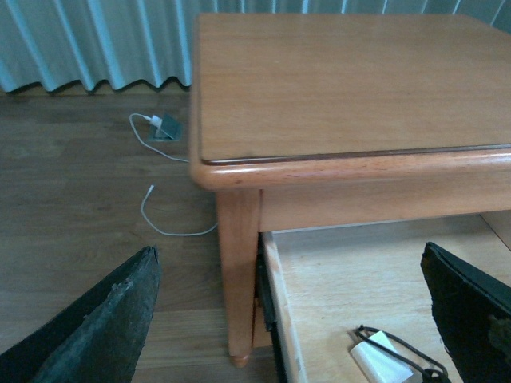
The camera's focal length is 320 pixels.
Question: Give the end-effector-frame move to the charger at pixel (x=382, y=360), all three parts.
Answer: 12 cm right, 23 cm down, 11 cm forward

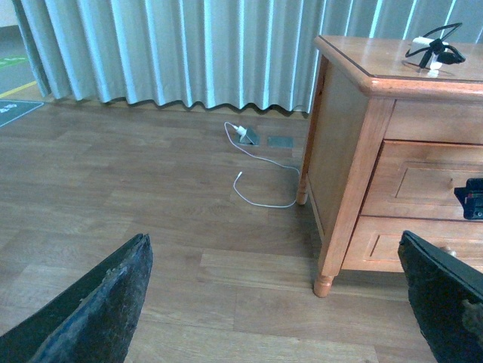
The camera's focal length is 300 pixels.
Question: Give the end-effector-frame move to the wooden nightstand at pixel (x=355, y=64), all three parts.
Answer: 17 cm right, 0 cm up, 42 cm forward

